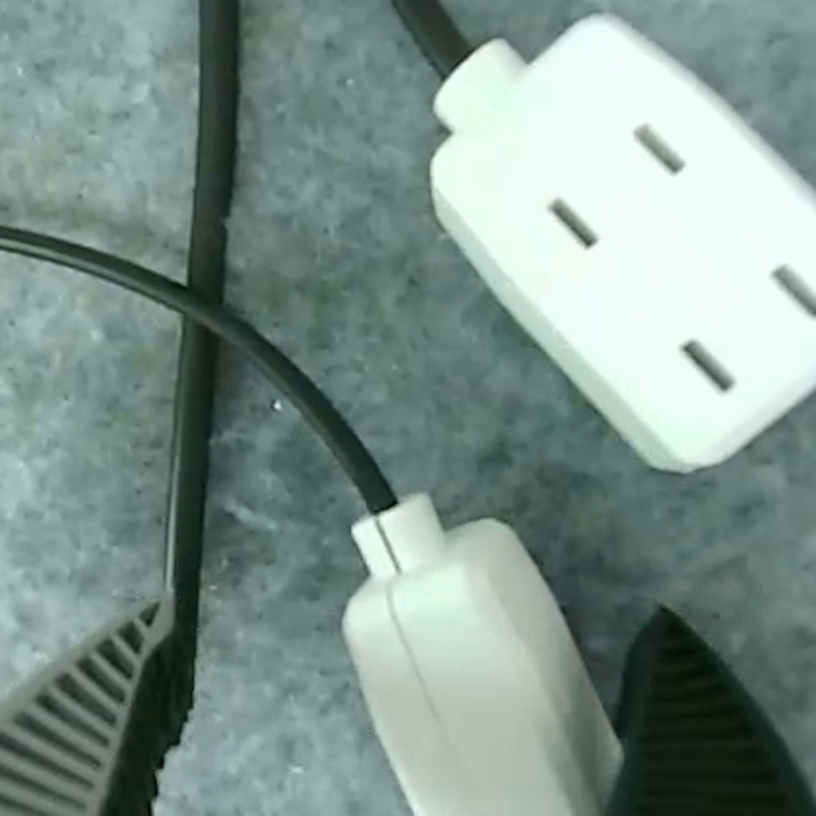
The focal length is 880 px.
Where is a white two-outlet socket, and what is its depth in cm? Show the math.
Position in the image: (660, 238)
Endpoints: (481, 46), (801, 401)
Span in pixels = √((801 - 481)² + (401 - 46)²) = 478 px
Real span ≈ 5.6 cm
Distance = focal length × real span / span in pixels = 880 × 5.6 / 478 = 10.3 cm
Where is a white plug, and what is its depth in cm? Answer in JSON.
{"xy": [463, 707], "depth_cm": 10.1}
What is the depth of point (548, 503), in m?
0.124
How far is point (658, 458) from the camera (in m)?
0.108
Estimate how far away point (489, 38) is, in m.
0.118
